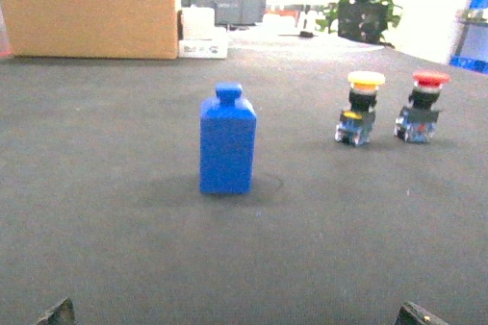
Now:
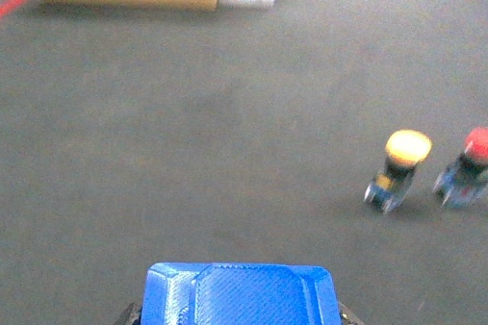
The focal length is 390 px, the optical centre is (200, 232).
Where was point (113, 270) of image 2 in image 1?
[101, 184]
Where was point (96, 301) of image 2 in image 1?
[86, 201]
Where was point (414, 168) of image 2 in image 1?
[375, 97]
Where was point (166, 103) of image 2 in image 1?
[140, 101]
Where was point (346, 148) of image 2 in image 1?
[310, 118]
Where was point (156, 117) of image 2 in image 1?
[132, 107]
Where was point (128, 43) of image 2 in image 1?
[99, 74]
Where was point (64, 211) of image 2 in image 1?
[46, 154]
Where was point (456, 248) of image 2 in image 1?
[426, 162]
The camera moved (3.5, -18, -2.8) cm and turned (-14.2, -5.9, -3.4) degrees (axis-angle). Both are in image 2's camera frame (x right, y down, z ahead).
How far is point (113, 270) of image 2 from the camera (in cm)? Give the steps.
Match in image 1: (101, 184)
Lens distortion: small
Without the rotation = (101, 184) rotated by (14.2, 5.9, 3.4) degrees = (144, 78)
Disparity in y = 78 - 270 = -192 px
Pixels from centre = 78 - 232 = -154 px
Depth = (focal length * move down - pixels from centre * move ahead) / disparity = (390 * (-18) - (-154) * (-2.8)) / (-192) = (-7020 - 431.2) / (-192) = -7451.2 / (-192) = 38.8 cm
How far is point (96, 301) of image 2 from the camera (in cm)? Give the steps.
Match in image 1: (86, 201)
Lens distortion: small
Without the rotation = (86, 201) rotated by (14.2, 5.9, 3.4) degrees = (129, 96)
Disparity in y = 96 - 301 = -205 px
Pixels from centre = 96 - 232 = -136 px
Depth = (focal length * move down - pixels from centre * move ahead) / disparity = (390 * (-18) - (-136) * (-2.8)) / (-205) = (-7020 - 380.8) / (-205) = -7400.8 / (-205) = 36.1 cm
